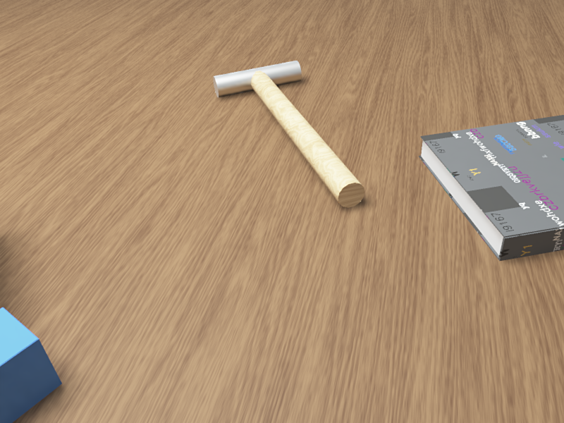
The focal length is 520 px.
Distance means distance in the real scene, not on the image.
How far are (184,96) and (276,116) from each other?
0.160 meters

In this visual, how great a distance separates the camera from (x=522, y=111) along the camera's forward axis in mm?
574

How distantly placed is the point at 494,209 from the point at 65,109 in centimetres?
53.0

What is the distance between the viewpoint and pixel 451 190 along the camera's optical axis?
45.4cm

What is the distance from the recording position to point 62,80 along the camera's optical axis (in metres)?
0.756

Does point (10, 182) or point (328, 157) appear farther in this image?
point (10, 182)

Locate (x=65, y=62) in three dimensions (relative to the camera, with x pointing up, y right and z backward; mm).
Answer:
(233, -337, -817)

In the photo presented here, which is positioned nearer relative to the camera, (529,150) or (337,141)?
(529,150)

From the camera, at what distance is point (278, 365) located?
12.78 inches

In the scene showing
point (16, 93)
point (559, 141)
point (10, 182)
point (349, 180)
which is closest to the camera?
point (349, 180)

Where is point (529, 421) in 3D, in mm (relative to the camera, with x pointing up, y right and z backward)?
(-113, 134, -283)

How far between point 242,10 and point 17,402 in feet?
2.766

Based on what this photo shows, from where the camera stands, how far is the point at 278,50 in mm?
791

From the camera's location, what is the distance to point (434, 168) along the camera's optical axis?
0.483 metres

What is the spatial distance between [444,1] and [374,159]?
57.0cm

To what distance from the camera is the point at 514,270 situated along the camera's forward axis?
377 mm

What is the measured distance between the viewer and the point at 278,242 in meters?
0.422
